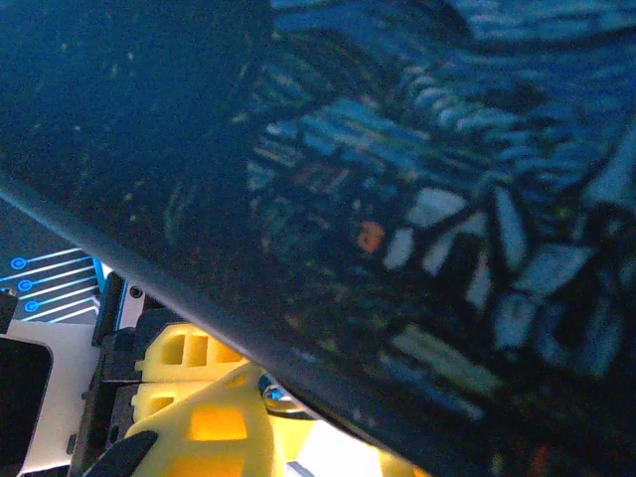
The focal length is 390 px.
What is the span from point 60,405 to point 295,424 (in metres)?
0.114

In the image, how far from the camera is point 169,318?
141 millimetres

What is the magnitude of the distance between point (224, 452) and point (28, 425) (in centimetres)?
11.0

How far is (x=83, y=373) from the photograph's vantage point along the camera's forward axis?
146mm

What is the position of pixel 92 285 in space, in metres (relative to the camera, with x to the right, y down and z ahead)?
(-0.385, 0.073, 0.656)

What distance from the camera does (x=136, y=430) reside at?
63 millimetres

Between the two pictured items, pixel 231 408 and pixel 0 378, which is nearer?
pixel 231 408

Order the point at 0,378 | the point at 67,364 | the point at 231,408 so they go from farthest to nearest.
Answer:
the point at 67,364, the point at 0,378, the point at 231,408

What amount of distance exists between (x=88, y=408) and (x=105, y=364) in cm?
1.6

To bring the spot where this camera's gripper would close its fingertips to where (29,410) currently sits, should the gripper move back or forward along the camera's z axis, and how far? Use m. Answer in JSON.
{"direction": "forward", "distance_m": 0.033}

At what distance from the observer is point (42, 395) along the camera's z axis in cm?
13.0

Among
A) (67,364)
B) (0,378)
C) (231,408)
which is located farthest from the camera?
(67,364)

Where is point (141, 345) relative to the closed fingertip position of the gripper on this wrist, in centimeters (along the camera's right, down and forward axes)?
(-6.6, 0.3, 4.7)

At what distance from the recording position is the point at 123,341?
0.472ft

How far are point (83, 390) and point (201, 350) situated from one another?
53mm

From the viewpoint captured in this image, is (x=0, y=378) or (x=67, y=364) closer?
(x=0, y=378)

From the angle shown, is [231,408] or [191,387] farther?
[191,387]

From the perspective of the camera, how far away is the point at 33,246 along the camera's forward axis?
57.8 centimetres

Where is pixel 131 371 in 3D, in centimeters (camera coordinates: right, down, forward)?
(-6.6, 4.6, 13.7)

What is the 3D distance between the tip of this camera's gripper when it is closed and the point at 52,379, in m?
0.103

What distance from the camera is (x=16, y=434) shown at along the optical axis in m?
0.123

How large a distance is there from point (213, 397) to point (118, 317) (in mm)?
108

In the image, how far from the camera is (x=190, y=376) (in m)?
0.129

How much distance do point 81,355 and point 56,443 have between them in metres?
0.030

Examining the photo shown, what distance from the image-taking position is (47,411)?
5.19 inches

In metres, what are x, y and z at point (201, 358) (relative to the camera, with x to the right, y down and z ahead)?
(-0.040, 0.039, 0.131)
